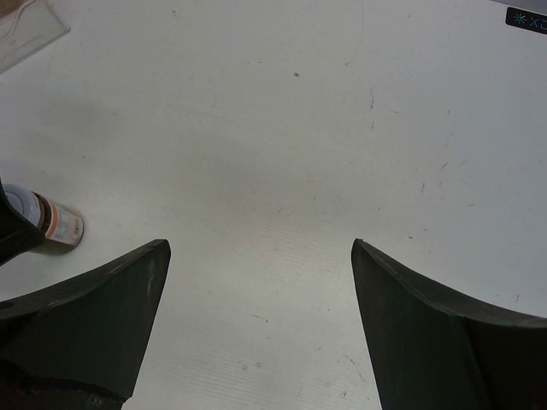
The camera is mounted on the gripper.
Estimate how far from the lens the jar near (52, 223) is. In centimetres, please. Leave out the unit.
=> 34.2
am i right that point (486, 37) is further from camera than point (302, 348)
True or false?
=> true
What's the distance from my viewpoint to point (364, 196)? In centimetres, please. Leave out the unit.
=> 42.3
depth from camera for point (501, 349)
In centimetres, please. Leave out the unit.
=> 5.3
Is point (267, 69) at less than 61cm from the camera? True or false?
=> true
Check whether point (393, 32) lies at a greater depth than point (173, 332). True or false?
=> true
